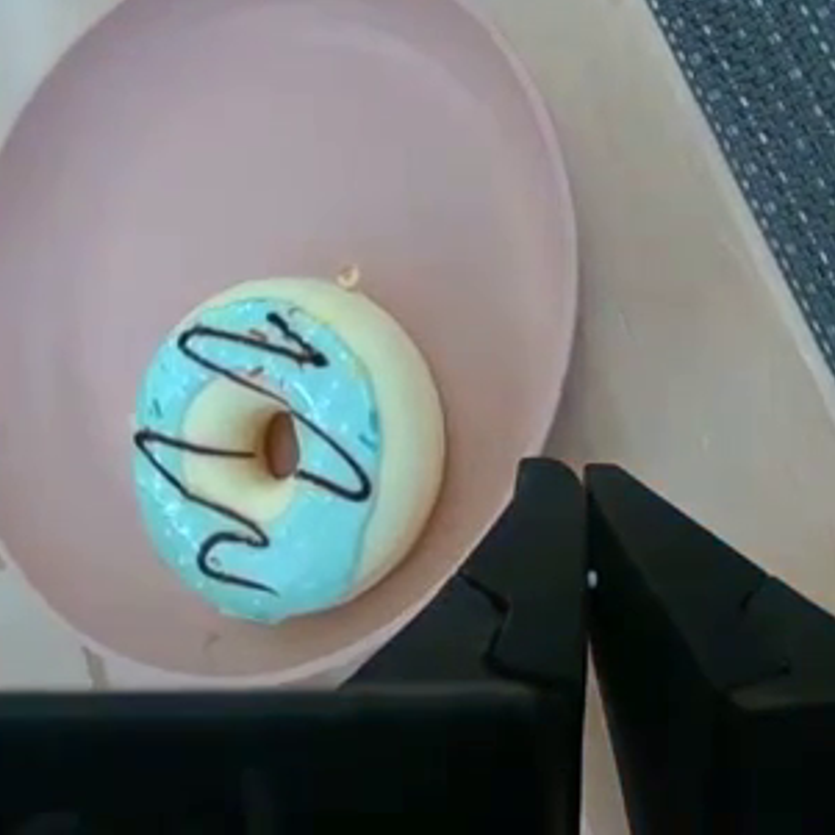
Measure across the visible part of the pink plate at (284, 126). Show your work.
True span ≈ 18.9 cm
Opposite edges: (29, 580), (495, 37)
Apparent span = √((495 − 29)² + (580 − 37)²) = 716 px
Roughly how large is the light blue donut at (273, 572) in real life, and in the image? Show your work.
True span ≈ 7.5 cm
Opposite edges: (257, 298), (257, 620)
Apparent span = 620 − 298 = 322 px
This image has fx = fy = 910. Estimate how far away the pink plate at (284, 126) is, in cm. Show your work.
Depth = focal length × true span ÷ apparent span = 910 × 18.9 ÷ 716 = 24.0 cm
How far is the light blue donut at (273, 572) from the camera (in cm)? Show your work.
Depth = focal length × true span ÷ apparent span = 910 × 7.5 ÷ 322 = 21.2 cm
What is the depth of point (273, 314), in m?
0.213
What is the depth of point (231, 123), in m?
0.263
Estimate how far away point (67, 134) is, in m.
0.271
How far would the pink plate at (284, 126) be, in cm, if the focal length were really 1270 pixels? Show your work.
Depth = focal length × true span ÷ apparent span = 1270 × 18.9 ÷ 716 = 33.5 cm
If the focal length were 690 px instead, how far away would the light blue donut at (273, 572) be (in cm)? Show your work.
Depth = focal length × true span ÷ apparent span = 690 × 7.5 ÷ 322 = 16.1 cm
